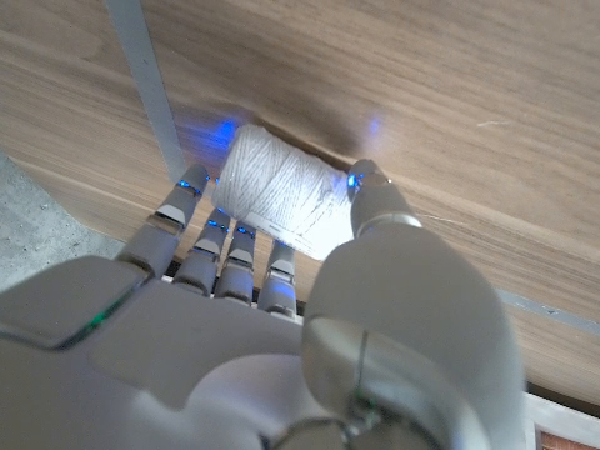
spool position in the image ... (x=271, y=198)
pixel of the pale tape strip ... (x=148, y=86)
the surface at (x=54, y=109) depth from viewpoint ... 205 mm
estimated depth of the surface at (x=411, y=39) ... 109 mm
